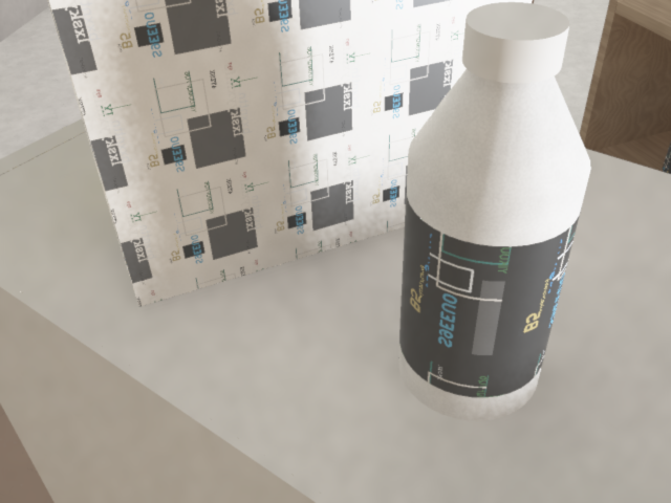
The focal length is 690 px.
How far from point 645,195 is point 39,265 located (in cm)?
33.8

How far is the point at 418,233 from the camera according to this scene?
0.237m

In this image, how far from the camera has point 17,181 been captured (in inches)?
16.67

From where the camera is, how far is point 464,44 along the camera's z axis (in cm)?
20.7

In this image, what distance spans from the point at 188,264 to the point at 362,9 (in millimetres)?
142

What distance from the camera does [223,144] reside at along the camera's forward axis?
30.0 centimetres

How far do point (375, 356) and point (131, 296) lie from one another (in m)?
0.127

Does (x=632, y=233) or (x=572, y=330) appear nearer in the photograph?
(x=572, y=330)

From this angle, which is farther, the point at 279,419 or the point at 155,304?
the point at 155,304

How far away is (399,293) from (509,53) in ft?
0.533

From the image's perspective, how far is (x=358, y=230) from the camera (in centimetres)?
36.3

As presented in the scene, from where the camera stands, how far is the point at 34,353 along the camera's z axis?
37.7cm

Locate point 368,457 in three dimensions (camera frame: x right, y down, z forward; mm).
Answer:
(13, 80, 266)

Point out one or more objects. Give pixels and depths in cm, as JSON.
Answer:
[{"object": "bottle", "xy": [491, 218], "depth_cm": 21.3}]

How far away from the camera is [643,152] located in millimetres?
873

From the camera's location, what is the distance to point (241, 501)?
0.986ft

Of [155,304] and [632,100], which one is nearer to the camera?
[155,304]

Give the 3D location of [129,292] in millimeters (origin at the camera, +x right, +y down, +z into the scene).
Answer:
(-103, 21, 343)
